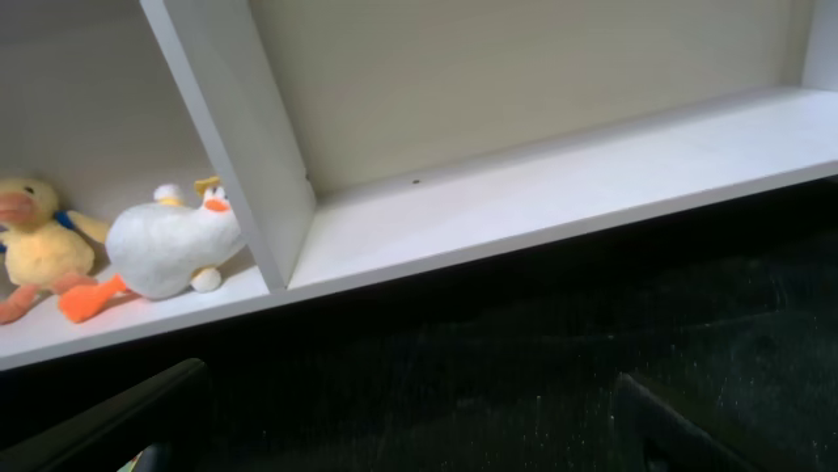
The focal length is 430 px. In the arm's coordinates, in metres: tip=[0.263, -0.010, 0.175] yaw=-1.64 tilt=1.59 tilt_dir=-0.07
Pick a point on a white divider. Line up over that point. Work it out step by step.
White divider: at (204, 28)
Going straight down, the gripper lands: below the image
Error right in the image ≈ -0.121 m
Error up in the image ≈ 0.233 m
Image right, in the arm's axes = (cos(yaw), sin(yaw)) = (cos(-1.64), sin(-1.64)) = (-0.069, -0.998)
Image up, in the arm's axes = (-sin(yaw), cos(yaw)) = (0.998, -0.069)
Move = error right × image right + error up × image up = -0.121 × (-0.069, -0.998) + 0.233 × (0.998, -0.069) = (0.241, 0.105) m
Goal = tip + move = (0.263, -0.010) + (0.241, 0.105) = (0.504, 0.095) m
Distance to move = √(0.241² + 0.105²) = 0.263 m
Lined up already (within 0.02 m)? 0.263 ≥ 0.02, so no
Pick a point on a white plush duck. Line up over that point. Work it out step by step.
White plush duck: at (173, 240)
Going straight down, the gripper lands: below the image
Error right in the image ≈ -0.200 m
Error up in the image ≈ 0.208 m
Image right, in the arm's axes = (cos(yaw), sin(yaw)) = (cos(-1.64), sin(-1.64)) = (-0.069, -0.998)
Image up, in the arm's axes = (-sin(yaw), cos(yaw)) = (0.998, -0.069)
Move = error right × image right + error up × image up = -0.200 × (-0.069, -0.998) + 0.208 × (0.998, -0.069) = (0.221, 0.185) m
Goal = tip + move = (0.263, -0.010) + (0.221, 0.185) = (0.484, 0.175) m
Distance to move = √(0.221² + 0.185²) = 0.288 m
Lined up already (within 0.02 m)? 0.288 ≥ 0.02, so no
